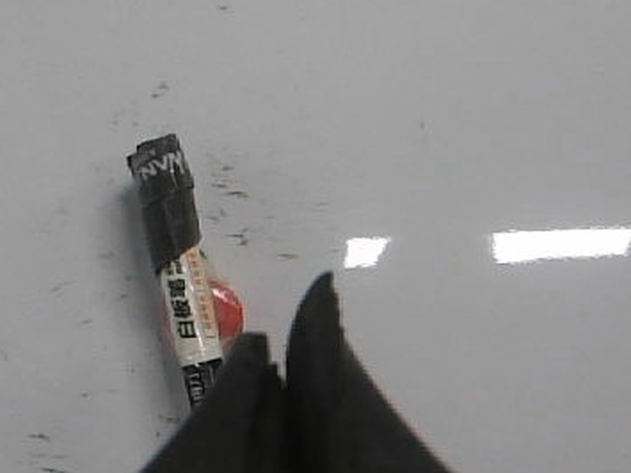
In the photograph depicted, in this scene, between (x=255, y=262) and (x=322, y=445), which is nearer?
(x=322, y=445)

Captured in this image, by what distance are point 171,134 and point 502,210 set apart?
12.8 cm

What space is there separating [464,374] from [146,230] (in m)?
0.129

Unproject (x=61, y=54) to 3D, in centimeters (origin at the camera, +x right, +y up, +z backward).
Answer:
(-9.9, 7.1, -33.4)

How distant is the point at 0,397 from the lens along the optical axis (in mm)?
322

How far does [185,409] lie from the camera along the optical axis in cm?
32.4

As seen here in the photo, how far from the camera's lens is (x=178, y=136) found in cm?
33.2

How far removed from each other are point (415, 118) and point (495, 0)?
0.187 feet

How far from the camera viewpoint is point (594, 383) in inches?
13.05

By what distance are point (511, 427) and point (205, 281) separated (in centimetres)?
12.6

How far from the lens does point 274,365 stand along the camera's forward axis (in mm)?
113

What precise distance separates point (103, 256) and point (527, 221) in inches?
6.34

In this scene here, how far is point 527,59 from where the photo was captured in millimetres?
339

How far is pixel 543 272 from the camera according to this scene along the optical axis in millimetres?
334

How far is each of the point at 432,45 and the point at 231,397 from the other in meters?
0.264

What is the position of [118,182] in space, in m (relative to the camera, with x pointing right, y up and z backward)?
(-0.075, 0.021, -0.330)

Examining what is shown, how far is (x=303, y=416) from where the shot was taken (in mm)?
104

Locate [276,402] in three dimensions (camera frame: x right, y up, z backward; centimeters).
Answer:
(-0.5, -2.0, -10.8)

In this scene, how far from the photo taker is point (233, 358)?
0.111 m

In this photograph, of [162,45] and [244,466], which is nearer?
[244,466]

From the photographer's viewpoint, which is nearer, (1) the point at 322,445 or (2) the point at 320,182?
(1) the point at 322,445
